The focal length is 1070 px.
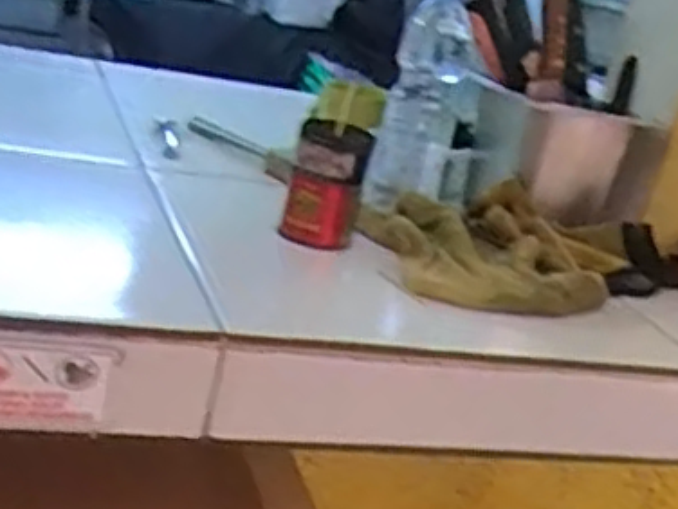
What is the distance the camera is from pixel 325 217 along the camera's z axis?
906 millimetres

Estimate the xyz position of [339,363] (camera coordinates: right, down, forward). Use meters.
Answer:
(0.001, 0.074, 0.727)

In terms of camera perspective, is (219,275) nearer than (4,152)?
Yes

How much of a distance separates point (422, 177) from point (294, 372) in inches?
13.79

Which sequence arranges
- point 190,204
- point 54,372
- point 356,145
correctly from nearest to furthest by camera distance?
point 54,372 → point 356,145 → point 190,204

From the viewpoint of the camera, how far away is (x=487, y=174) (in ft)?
3.620

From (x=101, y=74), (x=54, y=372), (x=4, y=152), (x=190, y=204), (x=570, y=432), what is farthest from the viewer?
(x=101, y=74)

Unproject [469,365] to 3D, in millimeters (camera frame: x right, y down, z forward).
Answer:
(93, 79, 759)

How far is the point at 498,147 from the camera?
1.116 meters

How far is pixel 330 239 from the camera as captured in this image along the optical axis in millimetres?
916

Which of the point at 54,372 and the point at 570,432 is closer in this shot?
the point at 54,372

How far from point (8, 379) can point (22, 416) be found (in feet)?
0.092

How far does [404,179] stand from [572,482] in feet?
1.285

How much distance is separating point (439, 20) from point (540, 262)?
23.3 centimetres

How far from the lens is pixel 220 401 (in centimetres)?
71.5

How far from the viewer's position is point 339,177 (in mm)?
891

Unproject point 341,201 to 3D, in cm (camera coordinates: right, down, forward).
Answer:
(0.2, -4.5, 90.4)

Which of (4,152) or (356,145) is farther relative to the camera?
(4,152)

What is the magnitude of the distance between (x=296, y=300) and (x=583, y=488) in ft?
1.243

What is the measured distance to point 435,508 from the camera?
115.1 cm

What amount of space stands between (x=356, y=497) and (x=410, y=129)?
15.39 inches

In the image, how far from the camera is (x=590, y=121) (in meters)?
0.997

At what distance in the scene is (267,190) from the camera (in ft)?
3.576
